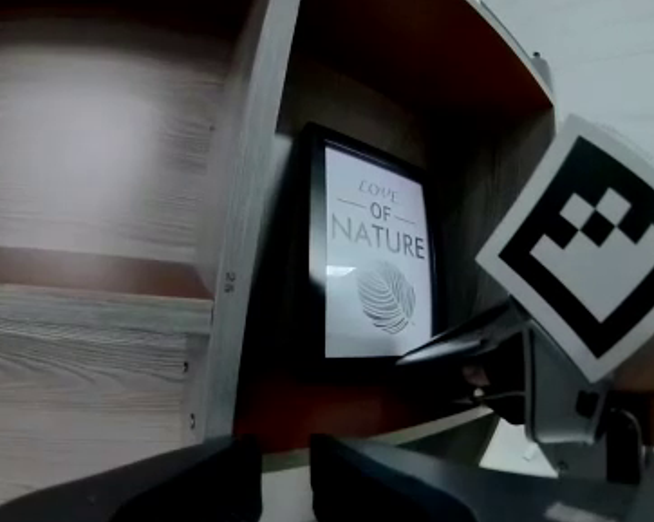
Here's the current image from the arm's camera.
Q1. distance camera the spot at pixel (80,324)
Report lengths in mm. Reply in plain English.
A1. Relative to the camera, the spot at pixel (80,324) sits at a depth of 58 mm.

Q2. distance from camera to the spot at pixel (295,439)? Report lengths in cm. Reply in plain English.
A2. Seen from the camera, the spot at pixel (295,439) lies at a depth of 11.2 cm.

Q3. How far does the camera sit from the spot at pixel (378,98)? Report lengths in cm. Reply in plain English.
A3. The camera is separated from the spot at pixel (378,98) by 27.5 cm.

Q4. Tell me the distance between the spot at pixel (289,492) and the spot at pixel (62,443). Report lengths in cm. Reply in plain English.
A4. The Euclidean distance from the spot at pixel (289,492) to the spot at pixel (62,443) measures 26.4 cm.

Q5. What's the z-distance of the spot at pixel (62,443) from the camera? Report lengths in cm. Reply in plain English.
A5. The distance from the camera to the spot at pixel (62,443) is 13.8 cm.

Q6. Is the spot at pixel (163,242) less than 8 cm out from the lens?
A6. Nope.

